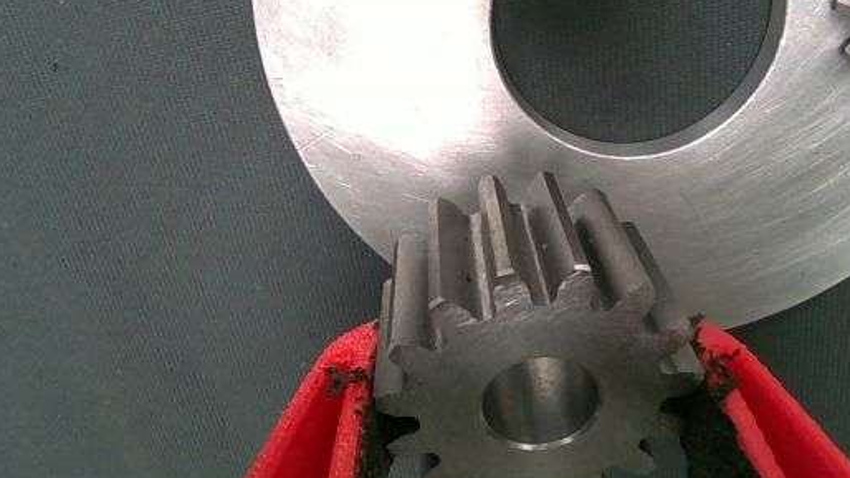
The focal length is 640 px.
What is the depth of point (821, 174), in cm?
11.8
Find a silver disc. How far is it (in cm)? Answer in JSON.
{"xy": [763, 202], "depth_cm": 12.2}
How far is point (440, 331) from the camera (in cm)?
7.6
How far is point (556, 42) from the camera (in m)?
0.12
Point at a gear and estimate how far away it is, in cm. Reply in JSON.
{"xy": [536, 351], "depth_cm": 7.7}
